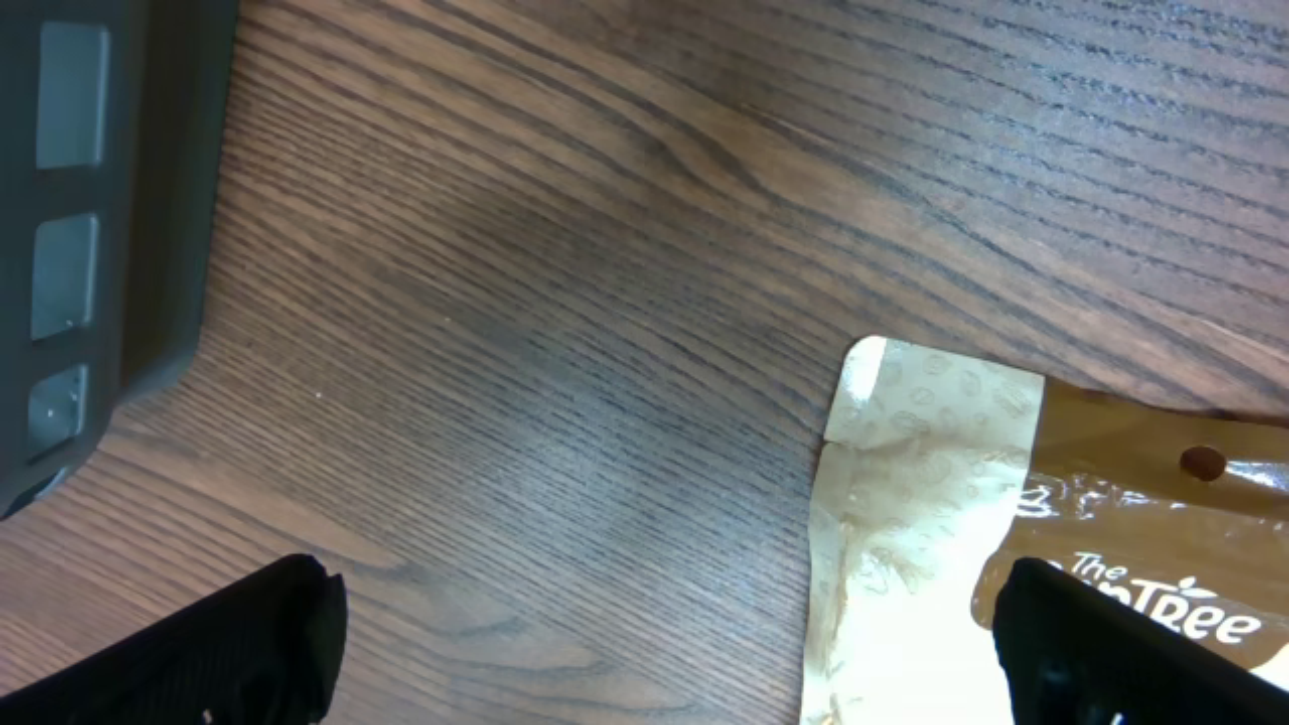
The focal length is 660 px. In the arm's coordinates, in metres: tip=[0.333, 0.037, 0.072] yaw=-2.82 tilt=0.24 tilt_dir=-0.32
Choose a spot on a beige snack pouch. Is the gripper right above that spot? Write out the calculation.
Beige snack pouch: pixel (991, 466)
Spot straight below the gripper: (704, 398)
Gap right in the picture ~ 0.071 m
Gap up in the picture ~ -0.010 m
Picture right, in the arm's axes = (cos(yaw), sin(yaw)) = (cos(-2.82), sin(-2.82)) = (-0.949, -0.316)
Picture up, in the arm's axes = (-sin(yaw), cos(yaw)) = (0.316, -0.949)
Move = gap right * picture right + gap up * picture up = 0.071 * (-0.949, -0.316) + (-0.010) * (0.316, -0.949) = (-0.071, -0.013) m
Target = tip + move = (0.333, 0.037) + (-0.071, -0.013) = (0.262, 0.024) m
Distance to move = sqrt((-0.071)**2 + (-0.013)**2) = 0.072 m
Lined up (within 0.02 m)? 0.072 >= 0.02, so no
